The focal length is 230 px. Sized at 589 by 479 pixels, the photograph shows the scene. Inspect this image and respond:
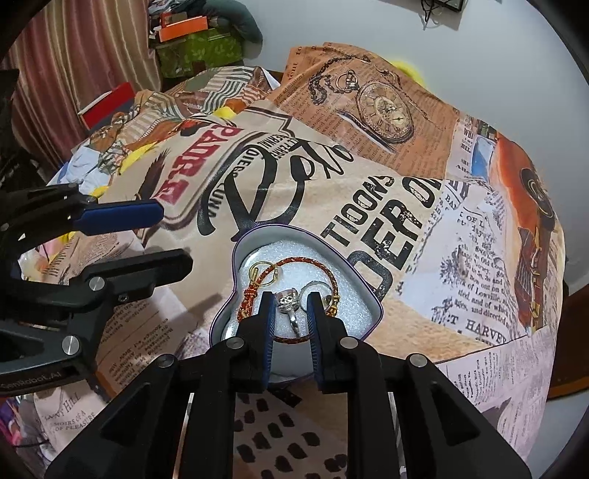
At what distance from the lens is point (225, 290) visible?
0.532 ft

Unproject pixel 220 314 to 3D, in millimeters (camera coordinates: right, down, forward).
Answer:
(-40, 42, 128)

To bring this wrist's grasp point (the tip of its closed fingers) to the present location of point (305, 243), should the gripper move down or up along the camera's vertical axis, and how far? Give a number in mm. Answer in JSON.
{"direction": "up", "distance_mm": 37}

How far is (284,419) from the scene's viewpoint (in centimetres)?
10.2

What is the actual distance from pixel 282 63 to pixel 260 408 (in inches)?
64.46

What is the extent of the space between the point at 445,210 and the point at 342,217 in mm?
125

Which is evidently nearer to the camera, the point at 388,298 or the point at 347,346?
the point at 347,346

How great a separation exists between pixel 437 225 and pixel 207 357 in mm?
220

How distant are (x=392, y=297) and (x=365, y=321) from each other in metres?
0.048

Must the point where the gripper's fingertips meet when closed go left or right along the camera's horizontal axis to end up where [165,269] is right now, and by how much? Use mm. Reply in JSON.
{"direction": "left", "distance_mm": 57}

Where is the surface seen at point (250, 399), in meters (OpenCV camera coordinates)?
(-0.023, 0.101, 0.121)

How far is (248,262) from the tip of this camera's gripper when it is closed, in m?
0.041

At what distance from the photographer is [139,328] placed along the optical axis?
13.4 centimetres

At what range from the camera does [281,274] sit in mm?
146

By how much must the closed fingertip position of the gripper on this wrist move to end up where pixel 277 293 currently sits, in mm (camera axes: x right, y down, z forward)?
(-7, -6, 9)

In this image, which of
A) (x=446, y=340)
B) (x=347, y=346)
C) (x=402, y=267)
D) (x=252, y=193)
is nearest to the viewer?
(x=347, y=346)

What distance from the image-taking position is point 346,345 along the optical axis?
0.246 feet

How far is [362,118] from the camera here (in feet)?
1.107

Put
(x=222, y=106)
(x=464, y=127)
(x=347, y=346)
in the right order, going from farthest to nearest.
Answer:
(x=222, y=106), (x=464, y=127), (x=347, y=346)

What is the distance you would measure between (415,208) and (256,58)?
1634 millimetres

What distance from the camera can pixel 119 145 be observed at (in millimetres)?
497

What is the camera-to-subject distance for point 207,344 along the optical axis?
0.140 meters

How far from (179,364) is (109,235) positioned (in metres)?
0.187

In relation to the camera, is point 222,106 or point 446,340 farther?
point 222,106

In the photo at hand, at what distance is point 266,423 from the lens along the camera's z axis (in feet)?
0.329

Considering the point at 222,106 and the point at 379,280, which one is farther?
the point at 222,106

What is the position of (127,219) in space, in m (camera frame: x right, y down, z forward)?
(-0.094, -0.014, 0.110)
